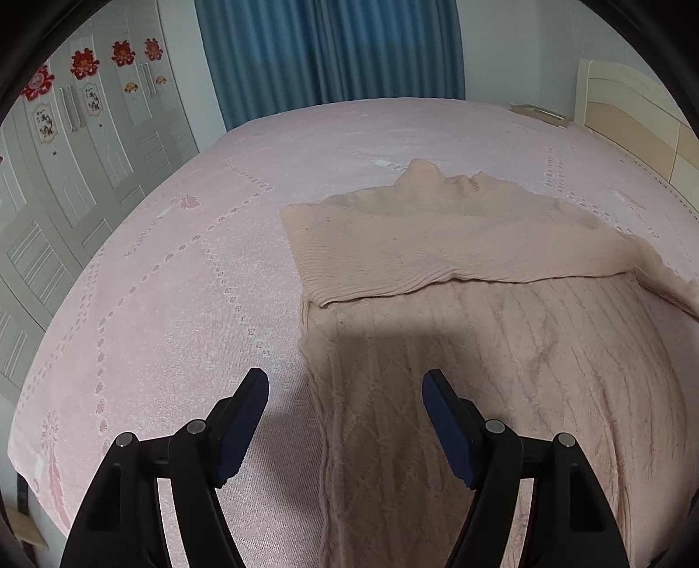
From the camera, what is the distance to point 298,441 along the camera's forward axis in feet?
0.473

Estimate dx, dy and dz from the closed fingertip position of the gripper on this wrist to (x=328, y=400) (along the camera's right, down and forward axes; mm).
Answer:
(-10, 24, 27)

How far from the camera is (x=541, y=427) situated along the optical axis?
114mm

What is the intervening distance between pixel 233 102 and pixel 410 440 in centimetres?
226.5

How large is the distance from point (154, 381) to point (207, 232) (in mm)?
229

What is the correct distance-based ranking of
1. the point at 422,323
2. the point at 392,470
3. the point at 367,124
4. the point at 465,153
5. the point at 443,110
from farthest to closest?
1. the point at 443,110
2. the point at 367,124
3. the point at 465,153
4. the point at 422,323
5. the point at 392,470

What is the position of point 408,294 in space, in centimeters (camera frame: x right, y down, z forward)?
(4.8, -0.7, 20.1)

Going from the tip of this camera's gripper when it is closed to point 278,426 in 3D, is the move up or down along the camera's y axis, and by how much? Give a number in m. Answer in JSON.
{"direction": "down", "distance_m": 0.042}

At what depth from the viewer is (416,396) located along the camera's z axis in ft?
0.485

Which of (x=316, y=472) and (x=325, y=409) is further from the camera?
(x=325, y=409)

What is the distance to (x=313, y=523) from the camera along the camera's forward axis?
0.109 m

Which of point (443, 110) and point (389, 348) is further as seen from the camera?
point (443, 110)

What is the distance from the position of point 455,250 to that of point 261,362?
187 mm

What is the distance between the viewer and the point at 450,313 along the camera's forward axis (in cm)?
18.3

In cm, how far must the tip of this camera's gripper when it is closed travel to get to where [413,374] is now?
5.1

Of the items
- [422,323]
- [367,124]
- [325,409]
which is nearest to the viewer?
[325,409]

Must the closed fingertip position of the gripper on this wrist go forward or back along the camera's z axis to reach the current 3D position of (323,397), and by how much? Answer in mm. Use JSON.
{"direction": "forward", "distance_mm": 29}

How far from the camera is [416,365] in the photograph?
16.1cm

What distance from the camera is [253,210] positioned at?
35.0 cm

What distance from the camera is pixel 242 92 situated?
1.435 m

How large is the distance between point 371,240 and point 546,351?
6.98 inches

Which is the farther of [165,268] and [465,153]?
[465,153]

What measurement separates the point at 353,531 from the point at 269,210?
356 millimetres

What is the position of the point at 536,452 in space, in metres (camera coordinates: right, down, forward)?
(0.062, 0.048, 0.060)

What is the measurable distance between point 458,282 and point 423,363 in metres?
0.079

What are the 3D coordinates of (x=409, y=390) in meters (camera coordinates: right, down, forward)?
(0.038, 0.052, 0.151)

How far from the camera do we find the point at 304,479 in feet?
0.421
